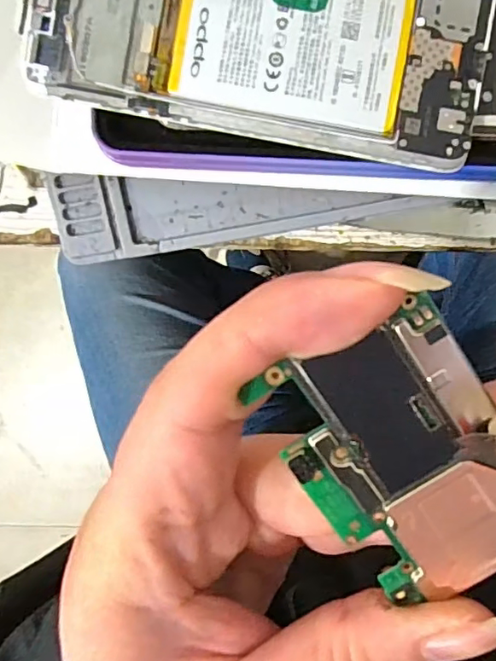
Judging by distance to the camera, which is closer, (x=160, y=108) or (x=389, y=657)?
(x=389, y=657)

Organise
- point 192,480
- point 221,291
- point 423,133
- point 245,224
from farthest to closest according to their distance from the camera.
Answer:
point 221,291 → point 245,224 → point 423,133 → point 192,480

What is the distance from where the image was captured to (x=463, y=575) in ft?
0.357

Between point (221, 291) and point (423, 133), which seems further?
point (221, 291)

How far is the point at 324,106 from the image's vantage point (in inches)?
7.08

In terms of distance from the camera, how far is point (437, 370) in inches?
3.82

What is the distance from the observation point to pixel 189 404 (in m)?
0.098

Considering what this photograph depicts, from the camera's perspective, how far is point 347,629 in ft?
0.371

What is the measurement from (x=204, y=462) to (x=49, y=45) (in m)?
0.163

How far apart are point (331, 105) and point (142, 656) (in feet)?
0.542

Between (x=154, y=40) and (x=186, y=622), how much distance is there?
0.571 feet

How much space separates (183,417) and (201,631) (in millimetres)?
50

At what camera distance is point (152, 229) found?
0.750 feet

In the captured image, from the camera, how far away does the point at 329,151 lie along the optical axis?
0.183 meters

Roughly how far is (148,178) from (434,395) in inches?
6.40

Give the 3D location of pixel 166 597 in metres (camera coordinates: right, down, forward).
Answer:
(-0.016, 0.053, 0.109)

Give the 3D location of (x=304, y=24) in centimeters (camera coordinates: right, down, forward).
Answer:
(2.0, -10.5, 17.9)

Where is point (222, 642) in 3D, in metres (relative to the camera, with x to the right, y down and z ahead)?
(-0.005, 0.067, 0.118)

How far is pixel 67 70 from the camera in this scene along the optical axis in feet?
0.620

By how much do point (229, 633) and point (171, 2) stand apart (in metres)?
0.190

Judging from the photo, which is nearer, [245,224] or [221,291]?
[245,224]

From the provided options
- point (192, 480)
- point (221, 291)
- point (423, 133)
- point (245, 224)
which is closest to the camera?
point (192, 480)

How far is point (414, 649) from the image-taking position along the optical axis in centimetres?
10.8
